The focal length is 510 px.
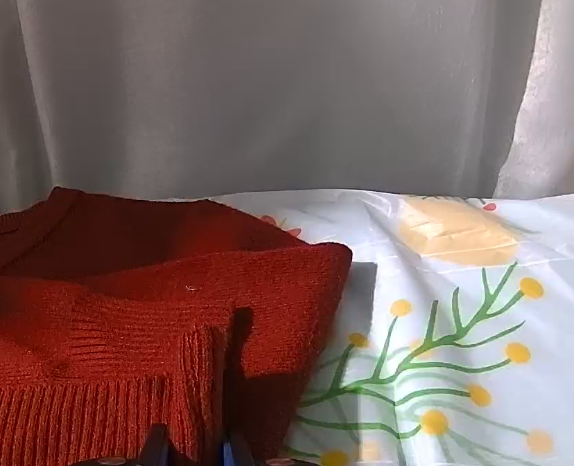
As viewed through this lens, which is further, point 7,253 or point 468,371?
point 7,253

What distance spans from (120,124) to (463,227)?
22.5 centimetres

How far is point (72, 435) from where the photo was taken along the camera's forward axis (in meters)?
0.132

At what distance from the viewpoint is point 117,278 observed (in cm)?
20.5

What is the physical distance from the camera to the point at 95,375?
0.156 meters

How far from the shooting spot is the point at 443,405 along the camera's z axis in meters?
0.176

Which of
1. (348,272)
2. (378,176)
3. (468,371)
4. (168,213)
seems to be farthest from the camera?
(378,176)

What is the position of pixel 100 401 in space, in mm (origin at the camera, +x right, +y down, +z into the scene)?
(-56, 51, 141)

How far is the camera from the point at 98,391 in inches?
5.70

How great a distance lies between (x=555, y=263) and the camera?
236 mm

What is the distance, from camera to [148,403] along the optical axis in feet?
0.468

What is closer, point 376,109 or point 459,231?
point 459,231

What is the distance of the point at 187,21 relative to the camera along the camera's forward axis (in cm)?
28.4

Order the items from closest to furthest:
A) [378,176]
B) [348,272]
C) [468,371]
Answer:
[468,371] → [348,272] → [378,176]

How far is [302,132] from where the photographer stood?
1.088 feet

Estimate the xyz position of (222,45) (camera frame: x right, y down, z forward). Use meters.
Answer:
(-0.035, -0.116, 0.294)

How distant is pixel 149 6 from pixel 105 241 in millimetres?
144

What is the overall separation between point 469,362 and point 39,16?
1.004ft

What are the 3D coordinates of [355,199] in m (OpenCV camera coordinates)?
(0.040, -0.020, 0.294)

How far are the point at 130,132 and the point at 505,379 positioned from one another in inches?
10.68

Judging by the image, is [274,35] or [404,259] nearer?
[404,259]

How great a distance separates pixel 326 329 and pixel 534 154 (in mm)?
227

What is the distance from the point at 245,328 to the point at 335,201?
0.125 metres
